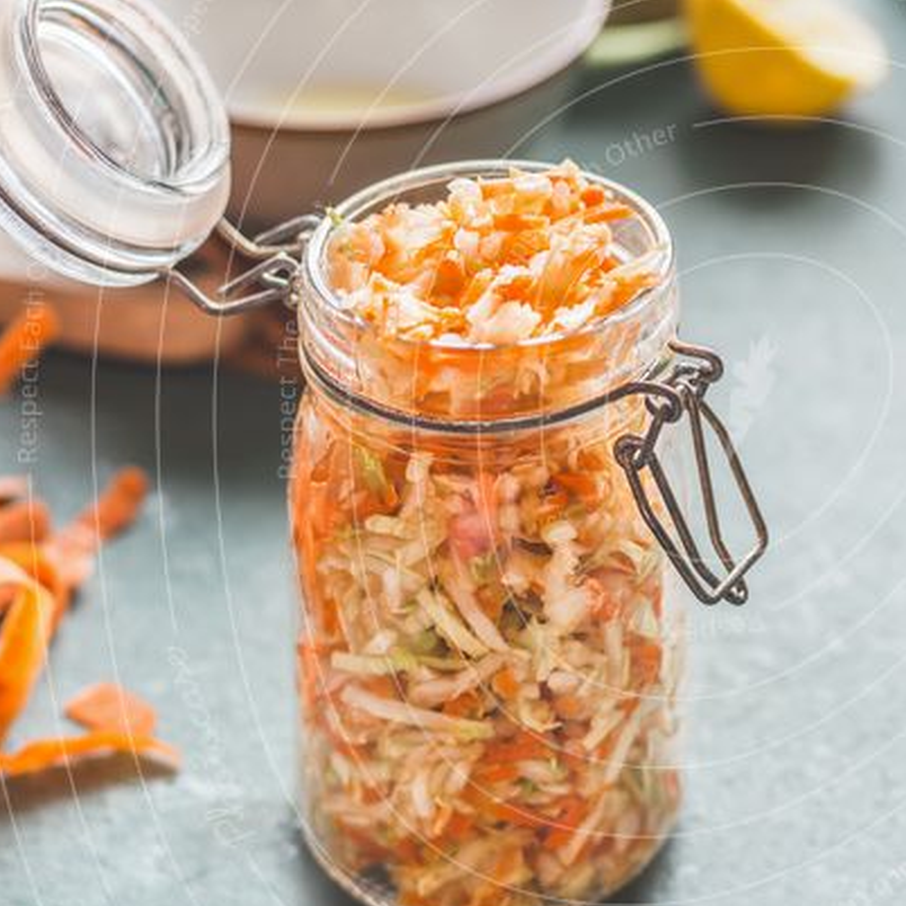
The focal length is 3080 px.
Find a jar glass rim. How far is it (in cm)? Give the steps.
Pixel: (587, 336)
Endpoints: (298, 296), (672, 305)
Span in the image = sqrt((672 - 298)^2 + (305 - 296)^2) = 374 px
Actual span ≈ 7.8 cm
Distance from the camera = focal length * actual span / span in the image = 3080 * 7.8 / 374 = 64.2 cm
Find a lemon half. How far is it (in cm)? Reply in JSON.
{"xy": [774, 37], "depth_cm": 94.2}
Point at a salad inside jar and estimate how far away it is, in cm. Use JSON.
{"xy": [481, 555], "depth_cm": 64.1}
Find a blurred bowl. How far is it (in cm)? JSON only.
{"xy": [372, 30], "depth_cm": 89.3}
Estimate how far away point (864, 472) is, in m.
0.838
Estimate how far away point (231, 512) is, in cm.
81.1
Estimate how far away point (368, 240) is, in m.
0.658
